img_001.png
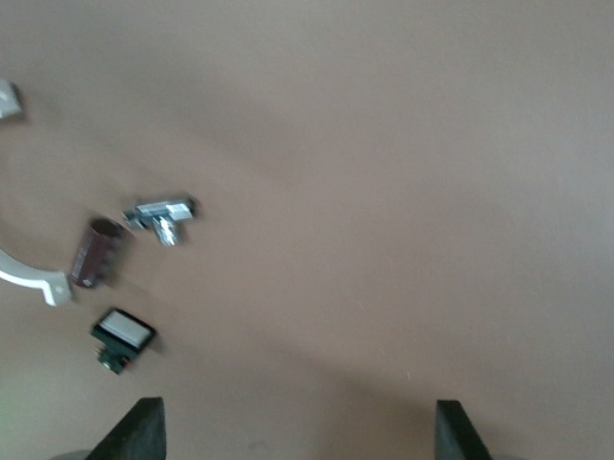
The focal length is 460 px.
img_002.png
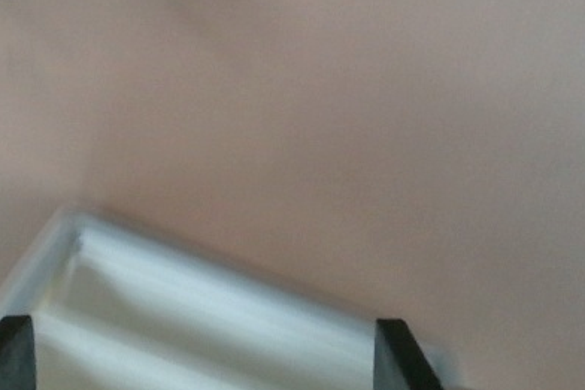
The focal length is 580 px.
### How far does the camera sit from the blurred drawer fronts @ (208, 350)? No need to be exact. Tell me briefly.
The blurred drawer fronts @ (208, 350) is at a depth of 398 mm.

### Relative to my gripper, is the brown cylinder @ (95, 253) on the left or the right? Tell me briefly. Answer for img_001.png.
To grasp the brown cylinder @ (95, 253), the jaws have to slide left.

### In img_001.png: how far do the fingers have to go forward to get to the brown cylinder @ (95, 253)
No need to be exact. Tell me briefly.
The approach-axis offset between the TCP and the brown cylinder @ (95, 253) is 244 mm.

